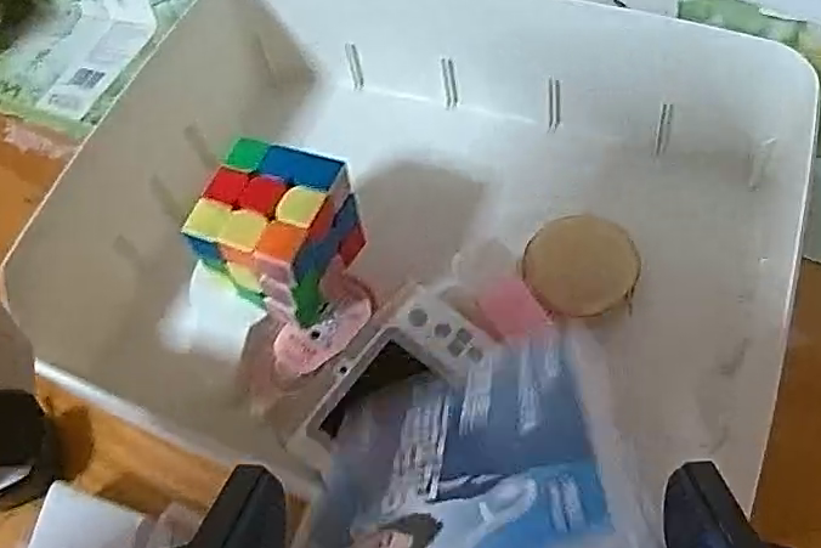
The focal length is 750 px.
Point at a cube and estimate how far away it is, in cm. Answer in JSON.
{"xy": [273, 216], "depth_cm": 29.8}
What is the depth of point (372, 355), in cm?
31.1
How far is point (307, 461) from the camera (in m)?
0.289
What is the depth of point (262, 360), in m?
0.330
